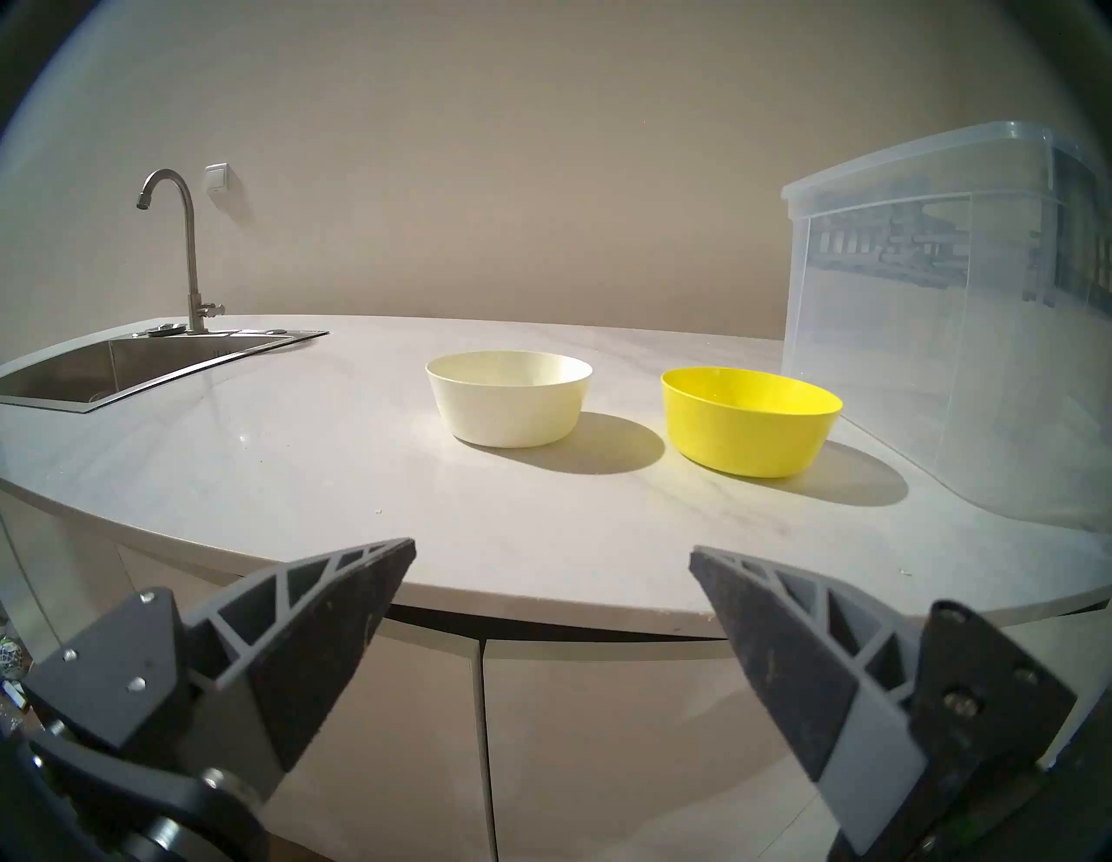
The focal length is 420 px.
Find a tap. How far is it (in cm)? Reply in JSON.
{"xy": [198, 309], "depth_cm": 67.9}
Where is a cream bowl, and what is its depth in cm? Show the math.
Position in the image: (507, 399)
Edges: (435, 399), (583, 399)
Size in the image = 583 − 435 = 148 px
Actual size ≈ 9.8 cm
Depth = focal length × actual size / size in the image = 420 × 9.8 / 148 = 27.8 cm
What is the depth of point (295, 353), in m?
0.55
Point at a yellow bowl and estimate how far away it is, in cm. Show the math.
Position in the image: (735, 420)
Edges: (665, 409), (826, 436)
Size in the image = √((826 − 665)² + (436 − 409)²) = 163 px
Actual size ≈ 9.7 cm
Depth = focal length × actual size / size in the image = 420 × 9.7 / 163 = 25.0 cm
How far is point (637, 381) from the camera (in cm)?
47.4
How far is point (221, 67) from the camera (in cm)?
89.4
